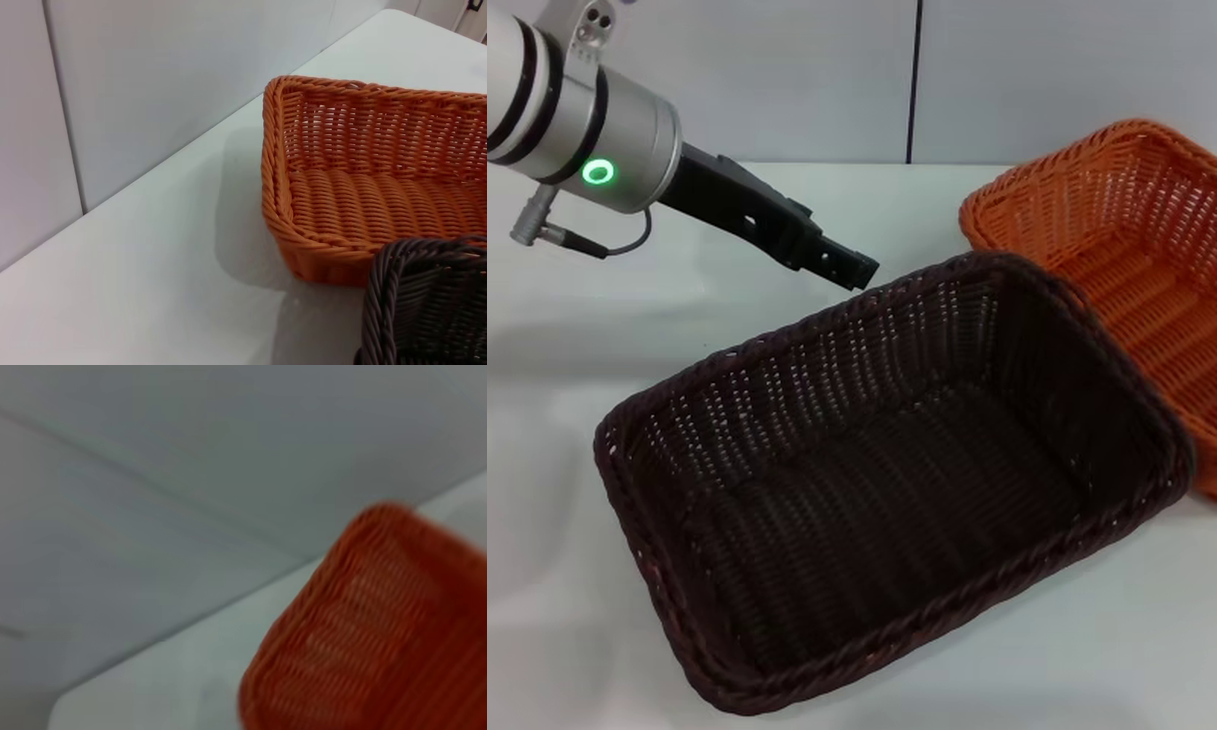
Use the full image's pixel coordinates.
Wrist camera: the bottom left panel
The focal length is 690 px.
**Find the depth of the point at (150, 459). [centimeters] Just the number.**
54.8

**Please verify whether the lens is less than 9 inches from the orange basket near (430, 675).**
nope

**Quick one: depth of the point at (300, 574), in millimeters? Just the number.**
679

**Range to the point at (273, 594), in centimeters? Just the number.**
68.6

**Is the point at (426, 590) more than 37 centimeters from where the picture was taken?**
yep

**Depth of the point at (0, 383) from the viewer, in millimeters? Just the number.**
491

